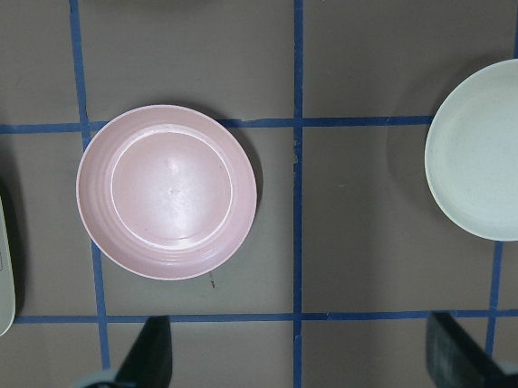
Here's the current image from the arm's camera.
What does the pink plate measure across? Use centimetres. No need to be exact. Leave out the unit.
21
